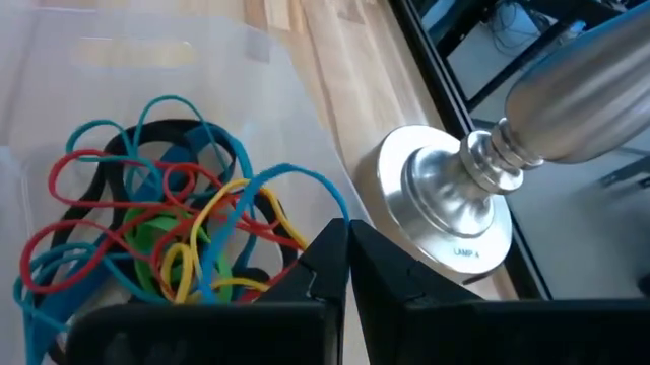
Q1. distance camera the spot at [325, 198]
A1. 9.6 inches

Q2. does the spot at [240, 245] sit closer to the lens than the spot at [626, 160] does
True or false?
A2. true

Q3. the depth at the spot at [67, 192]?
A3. 6.9 inches

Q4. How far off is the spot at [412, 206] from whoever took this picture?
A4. 9.1 inches

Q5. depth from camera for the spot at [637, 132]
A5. 6.1 inches

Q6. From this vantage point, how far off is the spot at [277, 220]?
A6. 7.3 inches

